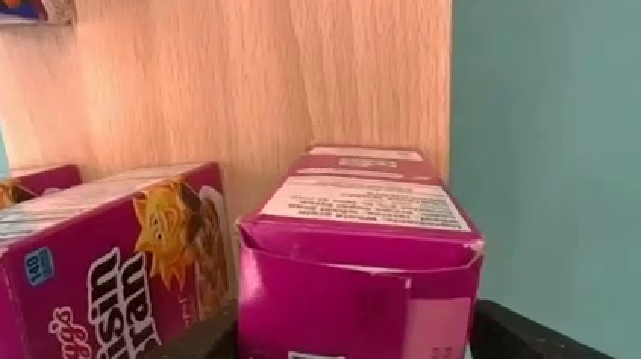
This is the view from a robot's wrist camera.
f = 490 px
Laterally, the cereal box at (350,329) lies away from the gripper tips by 0.4 cm to the left.
